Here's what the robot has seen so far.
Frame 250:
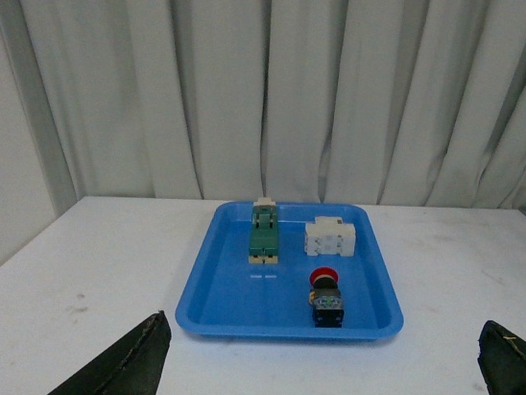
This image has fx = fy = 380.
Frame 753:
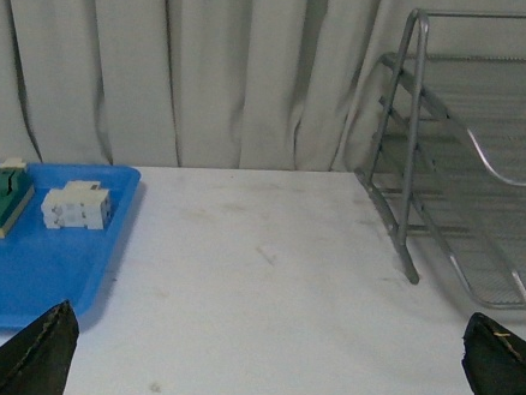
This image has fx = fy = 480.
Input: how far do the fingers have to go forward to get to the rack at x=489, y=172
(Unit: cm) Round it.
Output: 29 centimetres from the fingertips.
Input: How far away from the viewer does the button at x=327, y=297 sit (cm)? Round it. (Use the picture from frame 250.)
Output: The depth is 46 centimetres.
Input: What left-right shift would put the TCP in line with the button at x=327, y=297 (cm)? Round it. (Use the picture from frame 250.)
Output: Roughly 4 centimetres right for the button at x=327, y=297.
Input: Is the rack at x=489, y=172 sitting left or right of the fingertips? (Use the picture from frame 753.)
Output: For the rack at x=489, y=172, it's right.
